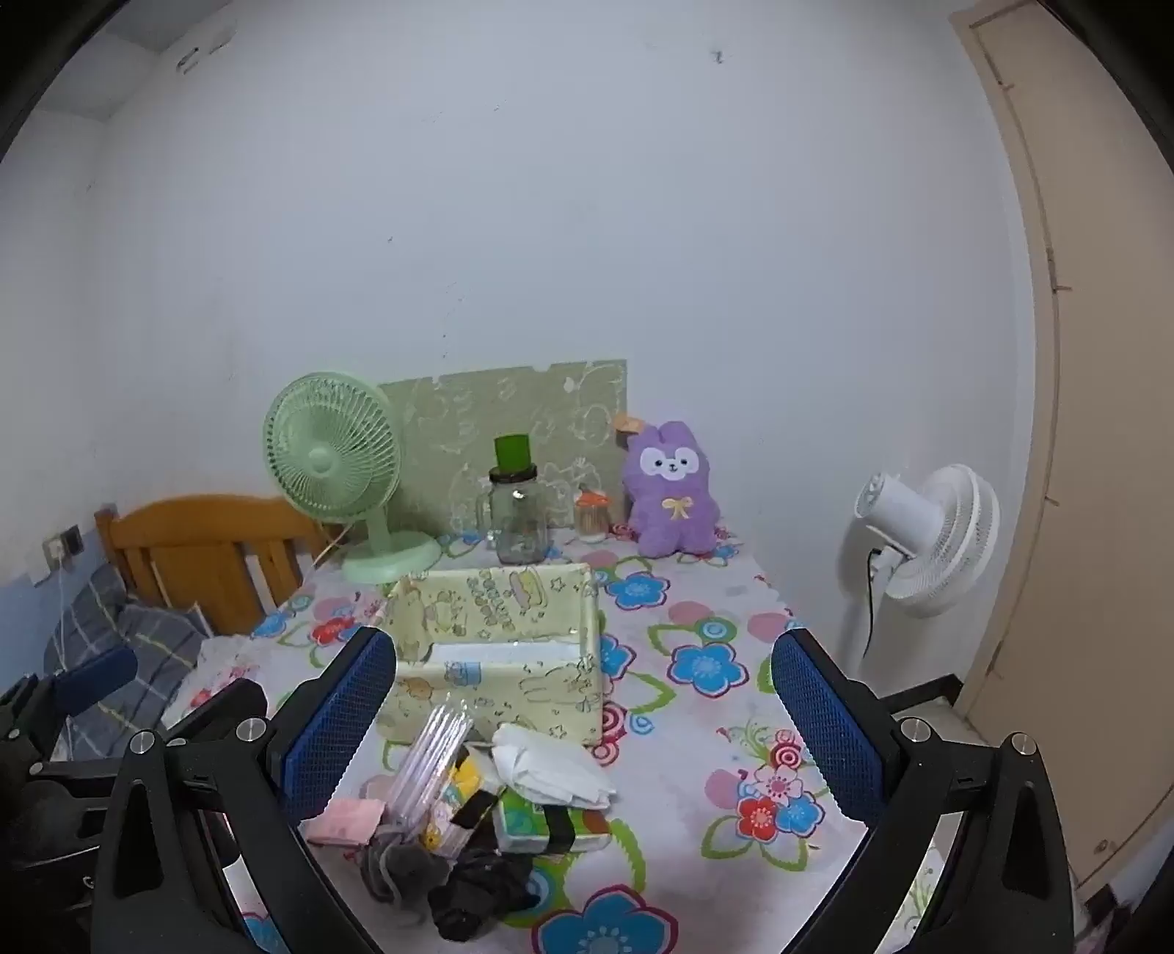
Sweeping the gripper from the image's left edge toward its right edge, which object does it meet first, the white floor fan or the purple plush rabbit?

The purple plush rabbit

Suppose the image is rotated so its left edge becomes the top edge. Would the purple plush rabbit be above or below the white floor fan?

Above

